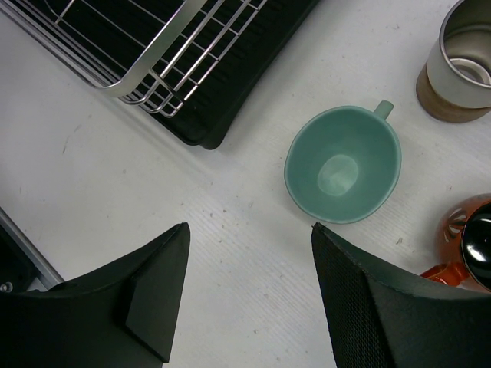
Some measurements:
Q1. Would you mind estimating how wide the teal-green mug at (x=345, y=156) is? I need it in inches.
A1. Approximately 3.5 in.

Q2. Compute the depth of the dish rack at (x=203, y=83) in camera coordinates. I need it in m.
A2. Roughly 0.284 m.

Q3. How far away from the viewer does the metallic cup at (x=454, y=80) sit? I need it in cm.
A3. The metallic cup at (x=454, y=80) sits about 21.2 cm away.

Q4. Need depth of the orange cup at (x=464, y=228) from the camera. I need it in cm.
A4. The camera is 21.0 cm from the orange cup at (x=464, y=228).

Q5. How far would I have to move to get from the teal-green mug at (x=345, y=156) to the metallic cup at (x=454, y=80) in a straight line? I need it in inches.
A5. Straight line: 4.1 in.

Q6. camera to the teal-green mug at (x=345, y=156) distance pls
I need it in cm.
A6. Roughly 28.8 cm from the viewpoint.

